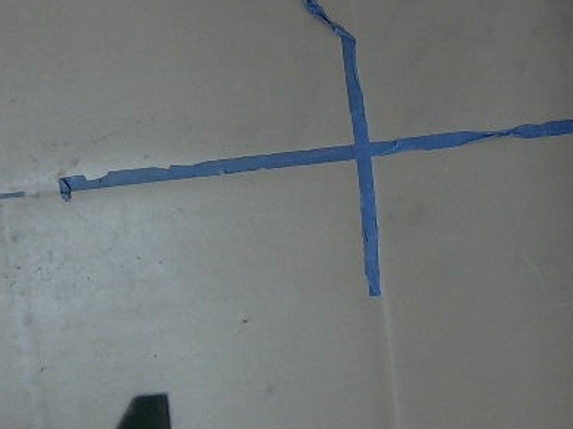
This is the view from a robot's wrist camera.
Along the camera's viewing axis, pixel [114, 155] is 47.1 centimeters out.
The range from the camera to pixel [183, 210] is 47.5 centimeters.
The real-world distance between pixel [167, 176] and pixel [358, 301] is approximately 15.7 centimeters.
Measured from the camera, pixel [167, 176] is 47.1 centimeters away.
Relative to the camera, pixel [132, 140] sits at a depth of 46.9 centimeters.
